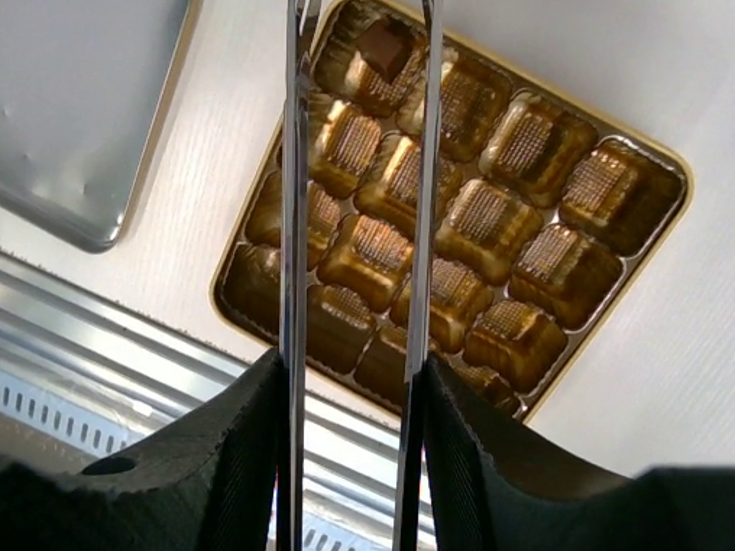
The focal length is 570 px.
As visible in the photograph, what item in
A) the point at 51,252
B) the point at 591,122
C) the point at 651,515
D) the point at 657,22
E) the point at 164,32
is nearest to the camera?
the point at 651,515

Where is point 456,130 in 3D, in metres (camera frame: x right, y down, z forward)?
(0.043, -0.071, 0.279)

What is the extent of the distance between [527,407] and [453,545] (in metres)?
0.22

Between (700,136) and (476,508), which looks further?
(700,136)

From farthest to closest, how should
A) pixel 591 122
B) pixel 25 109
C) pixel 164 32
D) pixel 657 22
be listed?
1. pixel 25 109
2. pixel 164 32
3. pixel 657 22
4. pixel 591 122

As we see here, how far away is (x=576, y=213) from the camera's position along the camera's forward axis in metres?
0.27

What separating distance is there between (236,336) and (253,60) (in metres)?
0.17

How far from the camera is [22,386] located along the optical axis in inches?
16.50

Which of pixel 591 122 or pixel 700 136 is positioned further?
pixel 700 136

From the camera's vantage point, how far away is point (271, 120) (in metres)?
0.33

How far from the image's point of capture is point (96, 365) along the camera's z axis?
0.40m

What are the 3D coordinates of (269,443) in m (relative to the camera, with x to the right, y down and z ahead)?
(-0.019, 0.032, 0.107)

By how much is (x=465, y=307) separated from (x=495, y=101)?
10.5cm

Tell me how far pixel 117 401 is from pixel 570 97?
1.168ft

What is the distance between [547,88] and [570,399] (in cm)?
19.1

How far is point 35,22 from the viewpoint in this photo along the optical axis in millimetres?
331

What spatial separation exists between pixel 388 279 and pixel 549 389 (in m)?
0.10

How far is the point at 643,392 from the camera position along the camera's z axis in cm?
33.2

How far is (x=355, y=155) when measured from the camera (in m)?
0.28

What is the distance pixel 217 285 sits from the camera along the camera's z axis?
30.2 centimetres

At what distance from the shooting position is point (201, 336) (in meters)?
0.38

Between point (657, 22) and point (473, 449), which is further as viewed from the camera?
point (657, 22)

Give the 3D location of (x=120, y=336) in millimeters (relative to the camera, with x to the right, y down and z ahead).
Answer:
(-171, 42, 389)
